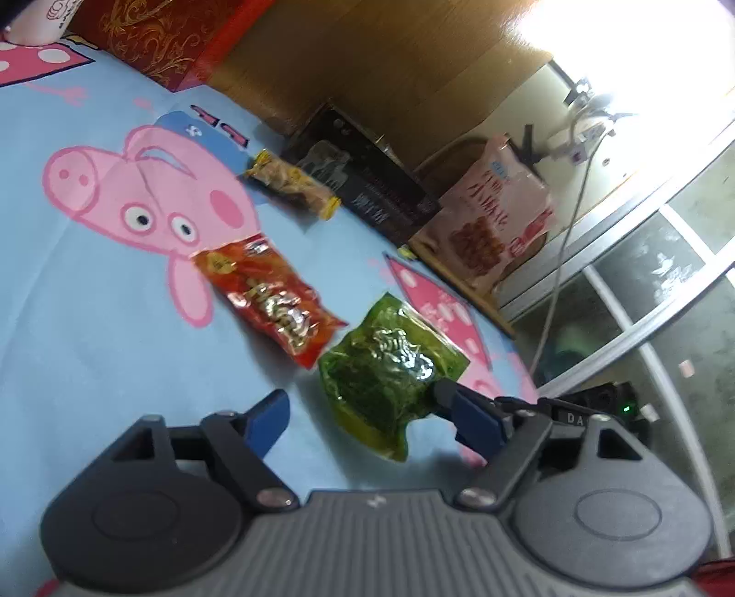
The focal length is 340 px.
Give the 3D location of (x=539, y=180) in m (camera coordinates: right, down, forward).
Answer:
(0.298, -0.248, 0.542)

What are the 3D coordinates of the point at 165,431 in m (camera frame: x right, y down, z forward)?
(-0.058, 0.032, 0.078)

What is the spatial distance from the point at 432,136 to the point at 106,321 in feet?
1.715

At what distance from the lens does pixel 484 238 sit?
55.1 cm

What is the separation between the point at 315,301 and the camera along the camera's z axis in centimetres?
20.6

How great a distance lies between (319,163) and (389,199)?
0.099 meters

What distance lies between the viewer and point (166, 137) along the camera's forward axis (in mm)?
202

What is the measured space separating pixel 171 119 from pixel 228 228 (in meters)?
0.137

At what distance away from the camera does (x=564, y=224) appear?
722 mm

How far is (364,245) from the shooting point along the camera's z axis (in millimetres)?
369

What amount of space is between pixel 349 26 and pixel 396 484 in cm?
51.2

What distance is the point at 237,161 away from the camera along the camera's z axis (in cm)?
26.7

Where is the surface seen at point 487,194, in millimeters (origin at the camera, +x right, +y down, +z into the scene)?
(183, -200, 519)

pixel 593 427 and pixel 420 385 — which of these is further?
pixel 420 385

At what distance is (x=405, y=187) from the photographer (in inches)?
15.89

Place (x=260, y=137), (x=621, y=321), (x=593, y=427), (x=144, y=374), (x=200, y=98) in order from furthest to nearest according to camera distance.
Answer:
(x=621, y=321) > (x=260, y=137) > (x=200, y=98) > (x=144, y=374) > (x=593, y=427)

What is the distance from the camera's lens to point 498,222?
0.545m

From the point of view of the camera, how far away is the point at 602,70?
41.3cm

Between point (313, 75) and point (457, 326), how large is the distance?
403 mm

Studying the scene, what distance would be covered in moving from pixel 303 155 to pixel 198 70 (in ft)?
0.552

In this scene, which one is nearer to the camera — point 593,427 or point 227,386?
point 593,427

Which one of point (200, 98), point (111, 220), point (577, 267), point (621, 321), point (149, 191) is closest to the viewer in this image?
point (111, 220)

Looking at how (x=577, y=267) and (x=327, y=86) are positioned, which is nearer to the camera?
(x=327, y=86)
